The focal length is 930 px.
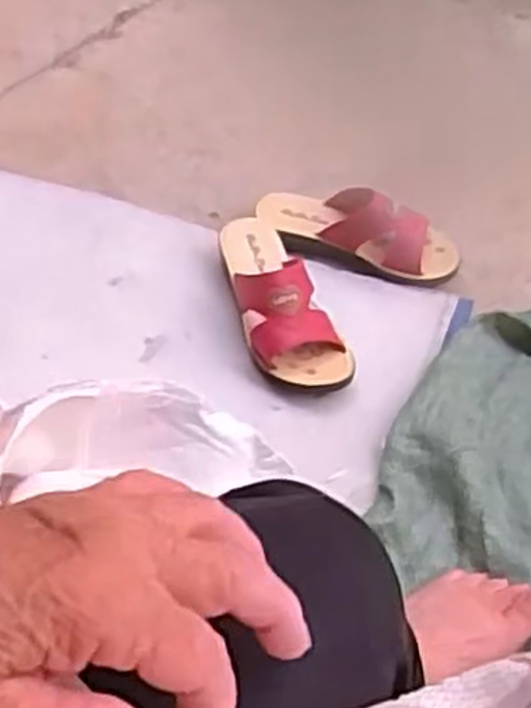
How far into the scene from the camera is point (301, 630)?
318mm

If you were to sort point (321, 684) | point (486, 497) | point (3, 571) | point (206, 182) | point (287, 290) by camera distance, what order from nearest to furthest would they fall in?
point (3, 571) < point (321, 684) < point (486, 497) < point (287, 290) < point (206, 182)

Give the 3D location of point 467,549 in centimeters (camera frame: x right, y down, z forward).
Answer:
(17.3, 16.5, 80.5)

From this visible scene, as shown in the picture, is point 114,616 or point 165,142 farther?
point 165,142

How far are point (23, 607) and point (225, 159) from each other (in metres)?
0.920

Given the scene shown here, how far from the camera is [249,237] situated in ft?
3.280

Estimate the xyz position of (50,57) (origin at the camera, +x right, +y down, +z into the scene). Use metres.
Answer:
(-0.301, -0.415, 1.288)

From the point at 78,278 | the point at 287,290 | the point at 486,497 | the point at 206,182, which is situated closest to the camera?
the point at 486,497

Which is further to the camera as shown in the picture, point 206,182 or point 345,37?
point 345,37

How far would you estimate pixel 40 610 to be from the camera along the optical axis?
0.843 ft

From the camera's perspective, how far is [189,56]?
4.246ft

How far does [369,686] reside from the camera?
34.9 cm

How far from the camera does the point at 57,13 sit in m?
1.339

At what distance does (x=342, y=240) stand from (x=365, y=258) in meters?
0.032

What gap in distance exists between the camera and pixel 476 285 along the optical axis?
100.8 cm

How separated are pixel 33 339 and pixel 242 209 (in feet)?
0.890

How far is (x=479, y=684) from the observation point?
0.340 metres

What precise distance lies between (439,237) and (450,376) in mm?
198

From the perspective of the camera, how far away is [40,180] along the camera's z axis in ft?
3.590

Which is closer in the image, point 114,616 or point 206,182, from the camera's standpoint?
point 114,616

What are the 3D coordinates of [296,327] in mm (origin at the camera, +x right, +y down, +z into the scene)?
(30, -27, 892)

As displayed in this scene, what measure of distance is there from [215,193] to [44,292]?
0.765ft

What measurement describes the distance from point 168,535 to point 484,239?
0.815m
